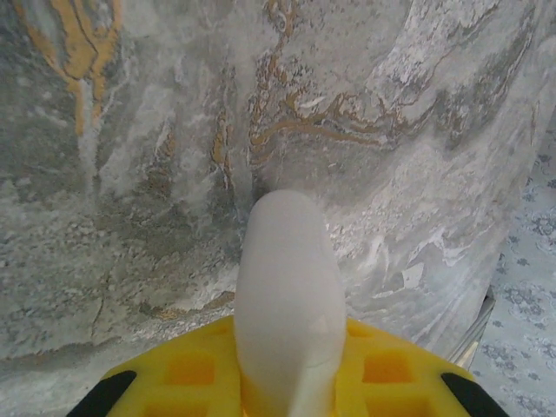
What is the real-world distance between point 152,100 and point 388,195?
0.409 feet

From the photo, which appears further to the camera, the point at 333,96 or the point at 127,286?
the point at 333,96

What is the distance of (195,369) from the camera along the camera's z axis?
0.069 meters

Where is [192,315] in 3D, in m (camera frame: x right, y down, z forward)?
(-0.027, 0.035, 0.111)

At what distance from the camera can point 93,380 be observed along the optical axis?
0.095m

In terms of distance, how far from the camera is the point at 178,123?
85 mm

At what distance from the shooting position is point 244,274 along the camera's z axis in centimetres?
6.9

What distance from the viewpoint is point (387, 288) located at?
0.689 ft

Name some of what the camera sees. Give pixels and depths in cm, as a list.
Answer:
- charging case [287,295]: 6.2 cm

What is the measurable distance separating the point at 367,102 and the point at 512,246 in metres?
0.414

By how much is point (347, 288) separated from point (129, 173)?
12.8 centimetres

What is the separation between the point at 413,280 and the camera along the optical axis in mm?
233

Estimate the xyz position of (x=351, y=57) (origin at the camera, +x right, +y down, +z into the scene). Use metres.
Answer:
(0.026, -0.052, 0.117)

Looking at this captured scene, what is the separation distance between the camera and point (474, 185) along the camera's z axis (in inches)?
9.67

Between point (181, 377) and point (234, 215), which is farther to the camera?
point (234, 215)

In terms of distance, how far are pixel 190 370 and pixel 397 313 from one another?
0.201m

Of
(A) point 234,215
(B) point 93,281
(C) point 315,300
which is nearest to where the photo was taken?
(C) point 315,300

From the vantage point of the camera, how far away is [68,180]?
0.073m
